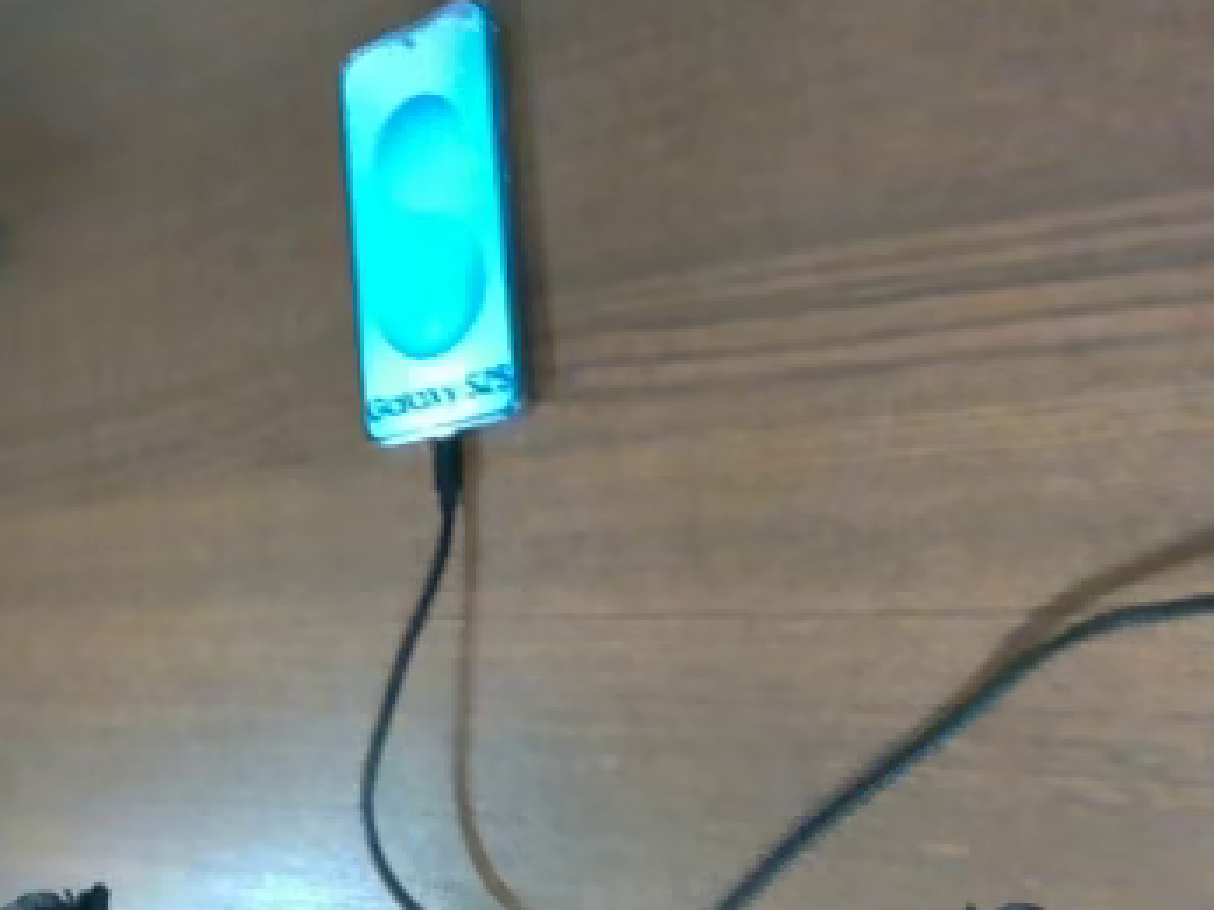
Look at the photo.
The range from the camera to the phone is 40.6 cm.
The object referred to as the phone is roughly 14.9 cm long.
